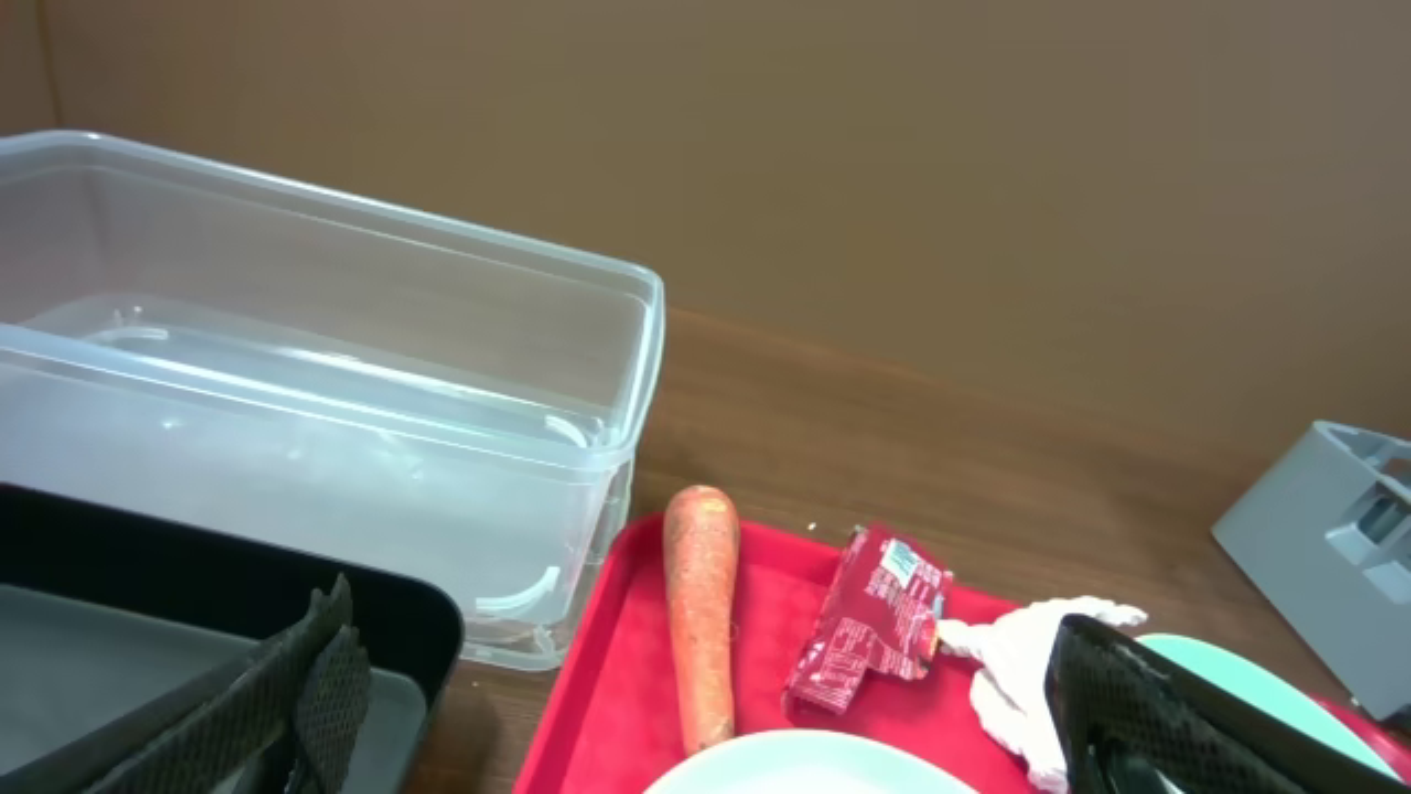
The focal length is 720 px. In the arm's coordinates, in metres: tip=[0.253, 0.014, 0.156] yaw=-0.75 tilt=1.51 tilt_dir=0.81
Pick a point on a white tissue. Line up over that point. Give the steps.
White tissue: at (1006, 642)
Going straight down, the gripper lands: below the picture
Error right in the picture: about 0.175 m
Error up in the picture: about 0.156 m
Picture right, in the arm's axes = (cos(yaw), sin(yaw)) = (cos(-0.75), sin(-0.75)) = (0.732, -0.682)
Picture up, in the arm's axes = (-sin(yaw), cos(yaw)) = (0.682, 0.732)
Move = error right * picture right + error up * picture up = 0.175 * (0.732, -0.682) + 0.156 * (0.682, 0.732) = (0.234, -0.005) m
New position = tip + move = (0.253, 0.014) + (0.234, -0.005) = (0.487, 0.009) m
Length of the move = sqrt(0.234^2 + (-0.005)^2) = 0.234 m
Lined up already (within 0.02 m)? 0.234 >= 0.02, so no
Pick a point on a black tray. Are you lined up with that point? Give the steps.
Black tray: at (139, 596)
Going straight down, the gripper lands: below the picture
Error right in the picture: about -0.168 m
Error up in the picture: about 0.119 m
Picture right, in the arm's axes = (cos(yaw), sin(yaw)) = (cos(-0.75), sin(-0.75)) = (0.732, -0.682)
Picture up, in the arm's axes = (-sin(yaw), cos(yaw)) = (0.682, 0.732)
Move = error right * picture right + error up * picture up = -0.168 * (0.732, -0.682) + 0.119 * (0.682, 0.732) = (-0.042, 0.202) m
New position = tip + move = (0.253, 0.014) + (-0.042, 0.202) = (0.211, 0.216) m
Length of the move = sqrt((-0.042)^2 + 0.202^2) = 0.206 m
Lined up (within 0.02 m)? 0.206 >= 0.02, so no
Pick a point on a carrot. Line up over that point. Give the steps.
Carrot: at (702, 521)
Going straight down, the gripper lands: below the picture
Error right in the picture: about 0.032 m
Error up in the picture: about 0.187 m
Picture right, in the arm's axes = (cos(yaw), sin(yaw)) = (cos(-0.75), sin(-0.75)) = (0.732, -0.682)
Picture up, in the arm's axes = (-sin(yaw), cos(yaw)) = (0.682, 0.732)
Move = error right * picture right + error up * picture up = 0.032 * (0.732, -0.682) + 0.187 * (0.682, 0.732) = (0.151, 0.115) m
New position = tip + move = (0.253, 0.014) + (0.151, 0.115) = (0.404, 0.129) m
Length of the move = sqrt(0.151^2 + 0.115^2) = 0.190 m
Lined up already (within 0.02 m)? 0.190 >= 0.02, so no
